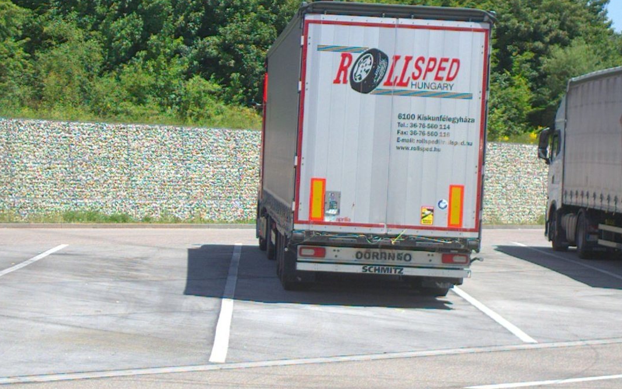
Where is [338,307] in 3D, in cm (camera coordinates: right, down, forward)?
(36, 146, 2624)

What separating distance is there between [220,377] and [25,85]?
3733 centimetres

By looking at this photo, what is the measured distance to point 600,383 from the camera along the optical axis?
17339 millimetres

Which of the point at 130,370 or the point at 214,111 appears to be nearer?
the point at 130,370

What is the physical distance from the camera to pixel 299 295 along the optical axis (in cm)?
2810

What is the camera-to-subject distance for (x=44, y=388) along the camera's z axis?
1622 cm

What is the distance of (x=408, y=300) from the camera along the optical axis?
28.1 metres

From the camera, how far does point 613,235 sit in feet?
140

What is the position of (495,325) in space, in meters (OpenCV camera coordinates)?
(2.26, 1.60, 24.62)

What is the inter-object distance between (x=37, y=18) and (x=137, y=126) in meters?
4.25

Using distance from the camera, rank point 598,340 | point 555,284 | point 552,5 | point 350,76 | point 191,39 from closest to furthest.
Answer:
1. point 598,340
2. point 350,76
3. point 555,284
4. point 191,39
5. point 552,5

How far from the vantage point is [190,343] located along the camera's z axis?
20.6 m

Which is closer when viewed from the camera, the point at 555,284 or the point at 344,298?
the point at 344,298

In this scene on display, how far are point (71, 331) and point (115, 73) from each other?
114 feet

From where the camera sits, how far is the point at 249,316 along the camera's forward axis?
24333mm

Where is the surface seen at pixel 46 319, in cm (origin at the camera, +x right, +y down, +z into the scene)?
(-301, 141, 2262)

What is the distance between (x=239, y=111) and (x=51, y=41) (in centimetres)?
606

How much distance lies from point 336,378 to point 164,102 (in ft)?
131

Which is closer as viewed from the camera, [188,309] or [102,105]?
[188,309]

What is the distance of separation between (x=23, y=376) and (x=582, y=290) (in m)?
16.2

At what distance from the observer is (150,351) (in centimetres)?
1975

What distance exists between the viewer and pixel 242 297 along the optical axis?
27148 mm

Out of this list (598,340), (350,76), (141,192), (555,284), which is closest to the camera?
(598,340)
